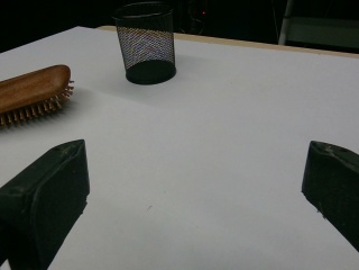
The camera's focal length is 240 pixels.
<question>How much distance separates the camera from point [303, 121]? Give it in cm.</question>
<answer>27.8 centimetres</answer>
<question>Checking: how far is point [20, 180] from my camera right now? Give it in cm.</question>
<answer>6.1 centimetres</answer>
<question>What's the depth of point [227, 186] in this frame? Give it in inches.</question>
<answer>8.4 inches</answer>
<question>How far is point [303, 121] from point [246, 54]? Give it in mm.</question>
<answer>205 millimetres</answer>
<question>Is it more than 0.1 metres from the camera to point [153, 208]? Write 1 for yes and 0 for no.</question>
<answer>1</answer>
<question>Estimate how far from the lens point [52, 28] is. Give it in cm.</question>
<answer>140.0 centimetres</answer>
